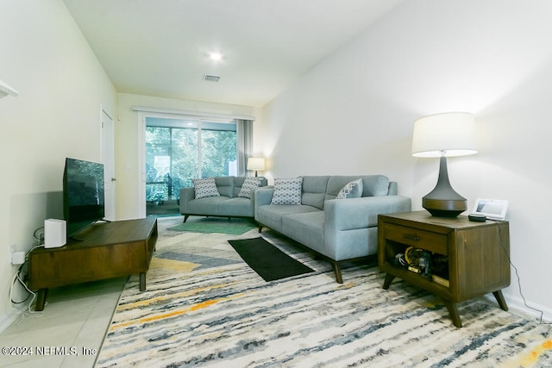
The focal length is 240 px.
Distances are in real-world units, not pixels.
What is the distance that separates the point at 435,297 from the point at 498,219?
26.2 inches

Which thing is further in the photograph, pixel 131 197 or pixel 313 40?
pixel 131 197

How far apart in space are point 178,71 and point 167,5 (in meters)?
1.54

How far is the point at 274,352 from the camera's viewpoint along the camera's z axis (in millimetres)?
1140

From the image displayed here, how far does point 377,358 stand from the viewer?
1.10 meters

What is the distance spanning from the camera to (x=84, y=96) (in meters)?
2.77

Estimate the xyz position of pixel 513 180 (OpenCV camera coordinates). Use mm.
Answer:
(1565, -23, 1562)

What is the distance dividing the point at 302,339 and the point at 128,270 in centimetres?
131

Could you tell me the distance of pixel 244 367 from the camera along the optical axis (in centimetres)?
105

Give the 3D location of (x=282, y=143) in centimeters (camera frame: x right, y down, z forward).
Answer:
(13, -82, 480)

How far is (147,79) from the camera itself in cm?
408

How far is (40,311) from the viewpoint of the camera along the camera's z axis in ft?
4.96

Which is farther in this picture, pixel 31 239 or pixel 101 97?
pixel 101 97

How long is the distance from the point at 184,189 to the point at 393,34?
3.98m

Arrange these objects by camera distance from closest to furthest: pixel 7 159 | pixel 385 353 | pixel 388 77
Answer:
pixel 385 353
pixel 7 159
pixel 388 77

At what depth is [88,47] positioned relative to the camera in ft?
9.61

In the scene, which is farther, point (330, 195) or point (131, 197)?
point (131, 197)

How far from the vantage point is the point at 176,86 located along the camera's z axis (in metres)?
4.38

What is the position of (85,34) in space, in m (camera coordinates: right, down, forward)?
(-2.20, -1.73, 2.74)

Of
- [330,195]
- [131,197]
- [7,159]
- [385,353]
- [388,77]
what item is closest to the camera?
[385,353]

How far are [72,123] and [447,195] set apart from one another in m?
3.40

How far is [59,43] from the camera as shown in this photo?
2.13 metres

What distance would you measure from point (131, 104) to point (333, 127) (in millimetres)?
4069
